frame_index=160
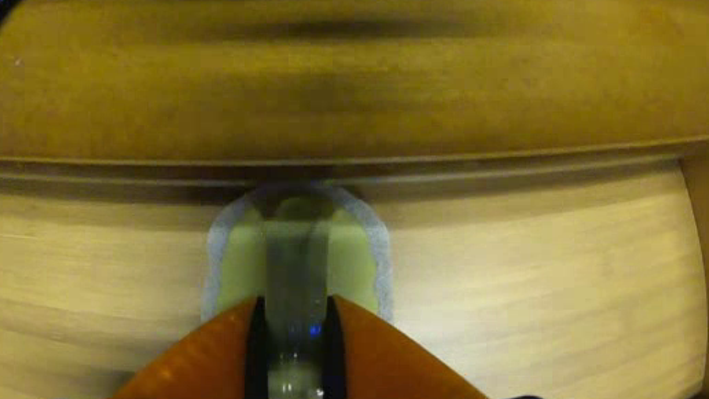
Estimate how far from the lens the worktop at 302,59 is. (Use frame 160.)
90 millimeters.
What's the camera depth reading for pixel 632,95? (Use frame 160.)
96 millimeters.
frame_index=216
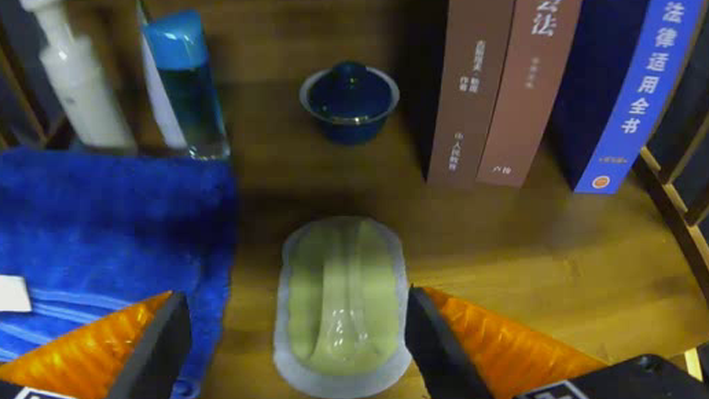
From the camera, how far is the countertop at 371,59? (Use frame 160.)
92 millimeters.
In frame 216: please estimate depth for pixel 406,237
303 millimeters.
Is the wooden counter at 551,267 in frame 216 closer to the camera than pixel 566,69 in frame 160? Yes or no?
No.
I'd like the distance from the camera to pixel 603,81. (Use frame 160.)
96 millimeters.
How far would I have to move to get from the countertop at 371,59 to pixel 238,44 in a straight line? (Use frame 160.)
30 millimeters.
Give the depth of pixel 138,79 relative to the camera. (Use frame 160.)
84 millimeters.
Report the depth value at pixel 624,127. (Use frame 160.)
92 millimeters.
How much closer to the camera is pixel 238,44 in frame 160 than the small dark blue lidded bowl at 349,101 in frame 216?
243 millimeters.
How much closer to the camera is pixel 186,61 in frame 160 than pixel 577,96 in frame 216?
213 millimeters.
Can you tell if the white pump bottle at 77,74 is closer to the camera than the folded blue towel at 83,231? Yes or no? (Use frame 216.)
No.
